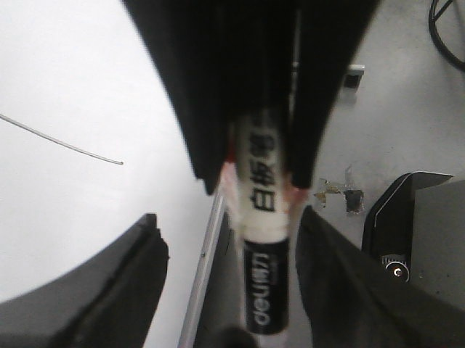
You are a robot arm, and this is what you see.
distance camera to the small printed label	9.0 centimeters.
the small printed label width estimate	1.2 centimeters.
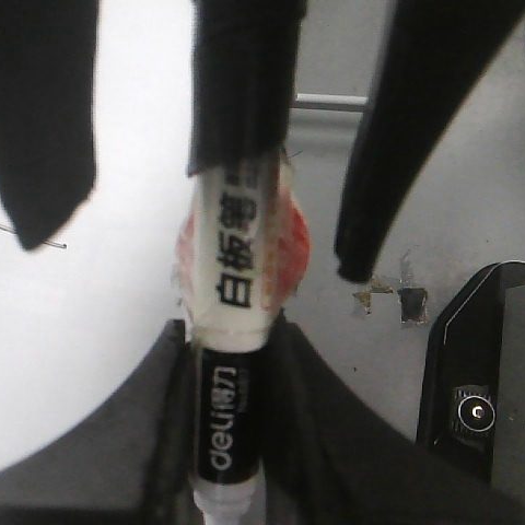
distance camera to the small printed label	10.0 centimeters.
